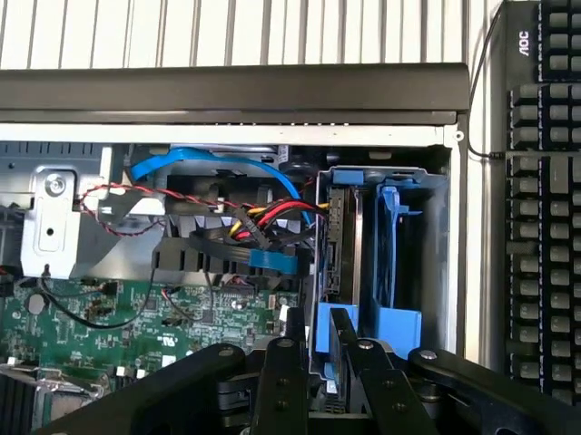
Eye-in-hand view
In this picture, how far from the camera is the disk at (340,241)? 7.8 inches
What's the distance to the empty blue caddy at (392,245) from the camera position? 8.6 inches
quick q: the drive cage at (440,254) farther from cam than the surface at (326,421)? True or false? true
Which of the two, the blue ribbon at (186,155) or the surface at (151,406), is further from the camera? the blue ribbon at (186,155)
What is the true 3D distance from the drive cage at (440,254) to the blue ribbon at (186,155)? 6.2 inches
